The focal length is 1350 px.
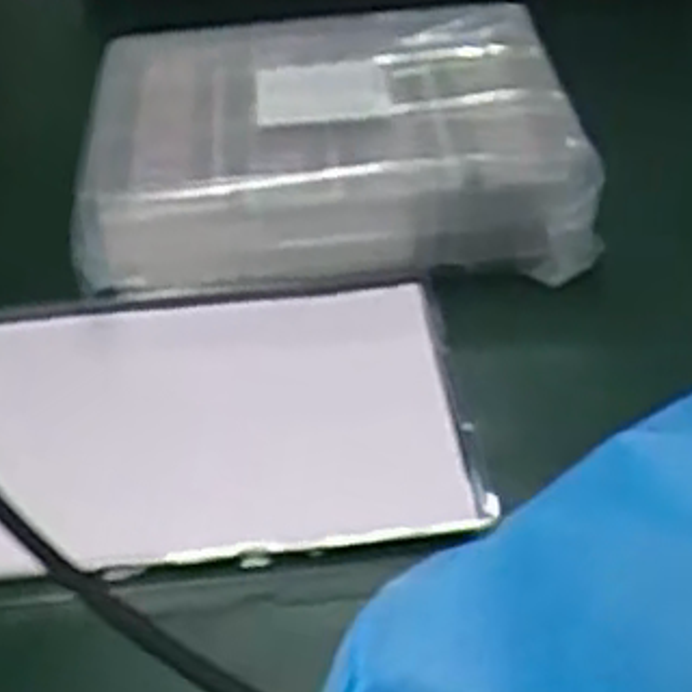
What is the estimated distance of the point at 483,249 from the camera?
58.6 centimetres

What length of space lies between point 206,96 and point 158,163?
0.212ft

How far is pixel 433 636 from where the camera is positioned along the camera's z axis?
317 mm

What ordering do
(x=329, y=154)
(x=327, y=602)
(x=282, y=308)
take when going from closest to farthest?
(x=327, y=602) → (x=282, y=308) → (x=329, y=154)

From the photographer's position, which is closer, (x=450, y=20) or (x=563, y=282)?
(x=563, y=282)

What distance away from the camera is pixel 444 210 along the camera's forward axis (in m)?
0.576

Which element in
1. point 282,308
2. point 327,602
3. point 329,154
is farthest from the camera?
point 329,154

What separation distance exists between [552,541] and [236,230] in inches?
10.67

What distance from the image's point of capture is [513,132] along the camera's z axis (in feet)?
1.986

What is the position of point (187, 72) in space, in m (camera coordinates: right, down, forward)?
(-0.078, -0.135, 0.669)

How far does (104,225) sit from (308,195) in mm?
87

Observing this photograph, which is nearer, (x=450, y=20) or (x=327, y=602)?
(x=327, y=602)

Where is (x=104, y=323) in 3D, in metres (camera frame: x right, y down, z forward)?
(-0.101, -0.010, 0.567)

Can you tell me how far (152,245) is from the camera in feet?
1.890

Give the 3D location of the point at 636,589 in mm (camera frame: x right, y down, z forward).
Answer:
(73, 61, 337)

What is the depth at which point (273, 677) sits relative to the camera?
1.531ft

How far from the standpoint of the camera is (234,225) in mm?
571

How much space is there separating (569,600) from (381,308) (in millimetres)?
245

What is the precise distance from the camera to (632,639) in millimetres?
332

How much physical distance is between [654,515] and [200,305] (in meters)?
0.271

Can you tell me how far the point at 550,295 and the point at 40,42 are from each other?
681 millimetres

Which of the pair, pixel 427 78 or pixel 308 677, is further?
pixel 427 78

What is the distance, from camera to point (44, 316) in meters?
0.567
